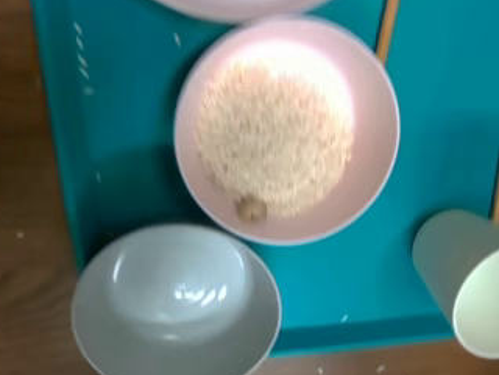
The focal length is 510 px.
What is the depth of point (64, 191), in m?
0.287
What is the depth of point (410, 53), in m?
0.307
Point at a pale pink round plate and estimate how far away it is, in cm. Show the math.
Pixel: (303, 42)
Endpoints: (286, 17), (286, 244)
Apparent size = 244 - 17 = 227 px
Real size ≈ 12.0 cm
Depth = focal length × real size / apparent size = 510 × 12.0 / 227 = 27.0 cm
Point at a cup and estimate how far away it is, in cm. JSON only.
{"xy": [496, 275], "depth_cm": 29.2}
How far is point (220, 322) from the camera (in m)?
0.341
